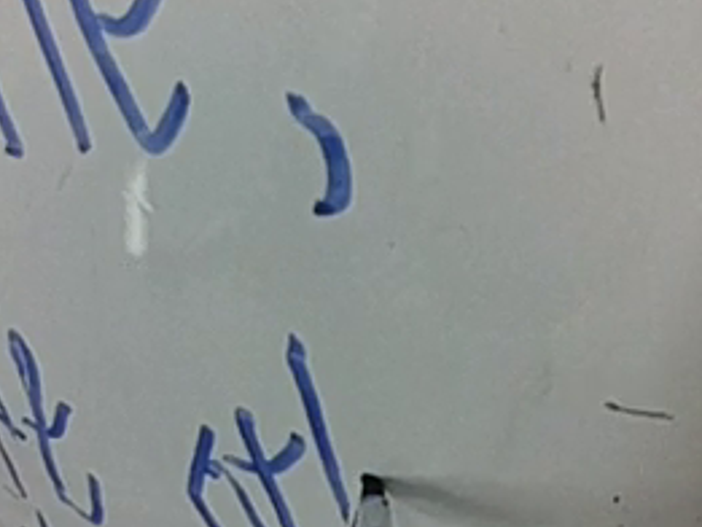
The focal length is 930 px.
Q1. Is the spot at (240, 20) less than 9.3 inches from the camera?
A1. yes

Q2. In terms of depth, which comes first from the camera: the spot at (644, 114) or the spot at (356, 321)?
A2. the spot at (644, 114)

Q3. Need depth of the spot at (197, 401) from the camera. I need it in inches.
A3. 5.8 inches

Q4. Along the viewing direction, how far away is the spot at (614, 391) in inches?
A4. 4.2 inches

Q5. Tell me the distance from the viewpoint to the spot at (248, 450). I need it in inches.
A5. 5.8 inches

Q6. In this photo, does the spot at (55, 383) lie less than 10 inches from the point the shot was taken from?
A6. yes

